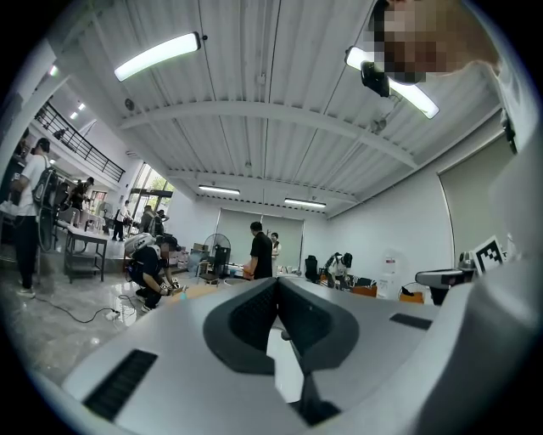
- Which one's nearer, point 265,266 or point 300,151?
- point 265,266
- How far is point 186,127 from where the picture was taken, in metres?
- 1.65 m
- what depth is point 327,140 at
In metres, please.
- 1.76 m
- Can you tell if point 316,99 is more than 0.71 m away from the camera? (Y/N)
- Y
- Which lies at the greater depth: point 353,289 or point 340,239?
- point 340,239
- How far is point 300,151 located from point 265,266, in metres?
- 1.96 m
